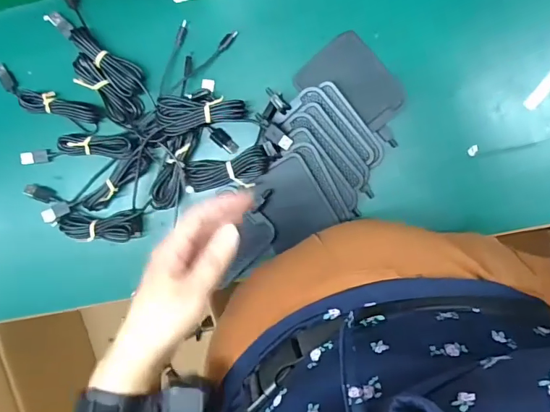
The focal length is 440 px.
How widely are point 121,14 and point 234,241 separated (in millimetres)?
314

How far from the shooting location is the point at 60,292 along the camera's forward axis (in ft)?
2.896

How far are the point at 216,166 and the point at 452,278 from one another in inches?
10.27

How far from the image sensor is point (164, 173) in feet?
1.534

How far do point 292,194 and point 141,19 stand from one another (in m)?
0.253

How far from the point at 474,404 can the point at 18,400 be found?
33.27 inches

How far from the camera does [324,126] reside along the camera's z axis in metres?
0.449

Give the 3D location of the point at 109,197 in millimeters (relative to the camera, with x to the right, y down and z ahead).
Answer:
(-182, -9, 480)

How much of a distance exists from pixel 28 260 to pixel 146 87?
20.01 inches

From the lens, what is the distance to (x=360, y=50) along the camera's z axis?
45.8cm

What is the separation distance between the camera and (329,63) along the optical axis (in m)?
0.463

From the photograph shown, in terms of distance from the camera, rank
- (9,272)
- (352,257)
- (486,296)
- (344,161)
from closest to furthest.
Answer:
1. (486,296)
2. (352,257)
3. (344,161)
4. (9,272)

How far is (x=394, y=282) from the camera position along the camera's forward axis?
311 millimetres

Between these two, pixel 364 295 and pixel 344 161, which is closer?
pixel 364 295

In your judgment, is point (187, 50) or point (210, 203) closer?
point (210, 203)

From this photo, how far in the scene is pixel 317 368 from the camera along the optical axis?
265 millimetres

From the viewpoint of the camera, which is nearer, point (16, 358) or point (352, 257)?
point (352, 257)

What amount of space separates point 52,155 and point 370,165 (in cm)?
35.0

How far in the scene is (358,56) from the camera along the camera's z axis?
1.507 ft

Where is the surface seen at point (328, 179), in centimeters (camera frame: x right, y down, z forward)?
(5.4, -2.7, 45.5)

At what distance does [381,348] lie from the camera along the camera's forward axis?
9.96 inches

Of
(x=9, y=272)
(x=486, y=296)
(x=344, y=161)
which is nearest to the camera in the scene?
(x=486, y=296)

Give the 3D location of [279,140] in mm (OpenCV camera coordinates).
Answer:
(5, -66, 448)
